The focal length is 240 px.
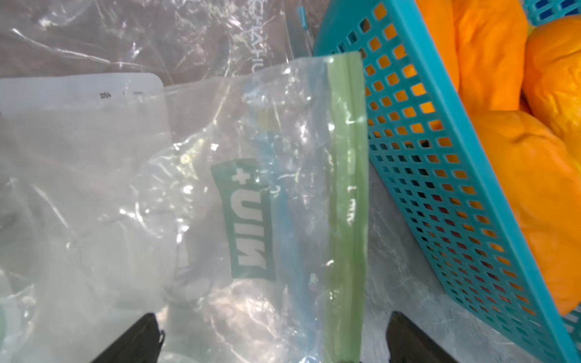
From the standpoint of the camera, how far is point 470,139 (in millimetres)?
123

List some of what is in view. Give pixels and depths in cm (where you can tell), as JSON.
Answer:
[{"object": "clear zip-top bag", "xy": [197, 199]}, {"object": "green zipper strip", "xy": [346, 199]}, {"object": "teal basket", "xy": [424, 154], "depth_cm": 15.9}]

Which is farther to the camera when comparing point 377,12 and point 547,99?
point 547,99

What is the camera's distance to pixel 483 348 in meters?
0.291

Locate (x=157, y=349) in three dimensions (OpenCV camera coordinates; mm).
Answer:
(-51, 60, 89)

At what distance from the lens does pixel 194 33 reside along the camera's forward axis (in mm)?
169

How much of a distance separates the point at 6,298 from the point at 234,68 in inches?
7.31

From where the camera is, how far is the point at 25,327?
12.2 cm

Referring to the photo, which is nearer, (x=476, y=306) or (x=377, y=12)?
(x=377, y=12)

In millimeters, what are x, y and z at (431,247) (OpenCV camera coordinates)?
(130, 58, 235)

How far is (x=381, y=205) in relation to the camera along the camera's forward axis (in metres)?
0.237

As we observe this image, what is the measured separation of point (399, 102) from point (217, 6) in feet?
0.462

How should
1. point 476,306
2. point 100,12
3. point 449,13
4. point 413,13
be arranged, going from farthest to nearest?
point 476,306 → point 449,13 → point 100,12 → point 413,13

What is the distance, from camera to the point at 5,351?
0.389 feet

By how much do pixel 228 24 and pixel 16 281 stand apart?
0.198 meters

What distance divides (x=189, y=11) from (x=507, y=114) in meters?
0.216

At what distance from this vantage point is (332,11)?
0.153 m

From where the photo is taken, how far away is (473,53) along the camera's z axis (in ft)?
0.683
